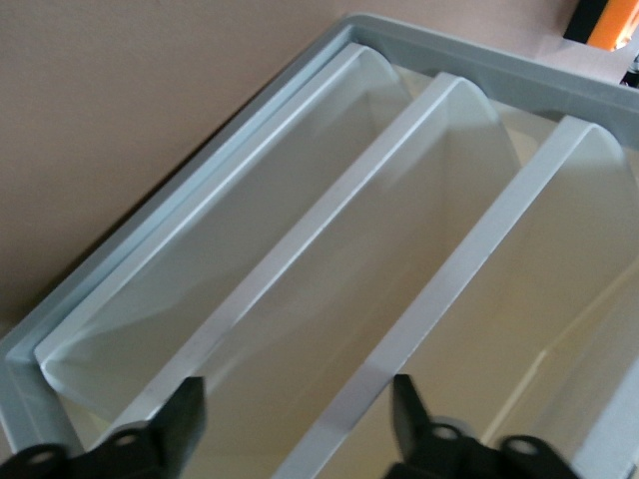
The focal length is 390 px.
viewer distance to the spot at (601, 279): 209 mm
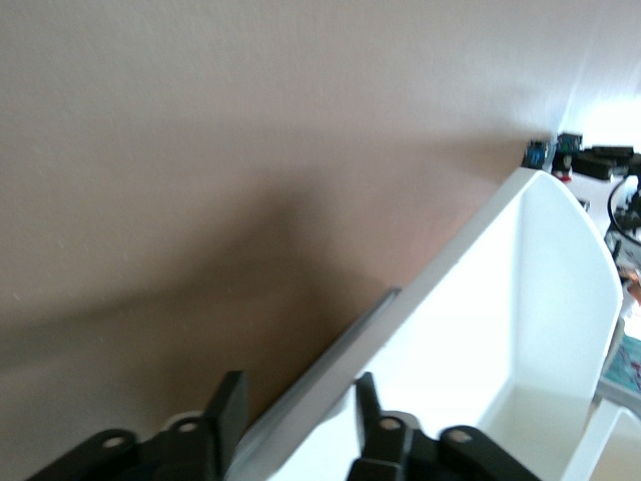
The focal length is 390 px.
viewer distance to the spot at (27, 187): 178 mm
